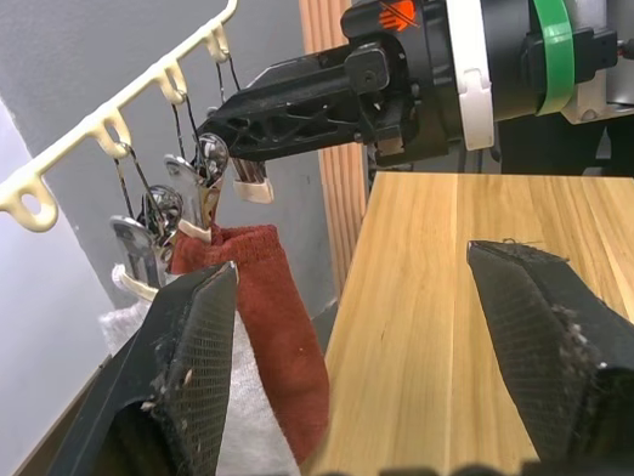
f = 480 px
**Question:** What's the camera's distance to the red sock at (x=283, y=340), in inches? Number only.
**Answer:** 8.6

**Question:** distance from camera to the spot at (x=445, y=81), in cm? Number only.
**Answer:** 15.5

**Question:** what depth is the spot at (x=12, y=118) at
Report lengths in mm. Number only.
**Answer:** 844

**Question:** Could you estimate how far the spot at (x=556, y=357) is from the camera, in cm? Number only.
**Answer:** 6.9

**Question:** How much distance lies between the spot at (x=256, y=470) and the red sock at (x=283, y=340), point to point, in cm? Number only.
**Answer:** 5.5

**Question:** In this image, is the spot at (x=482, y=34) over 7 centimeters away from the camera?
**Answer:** Yes.

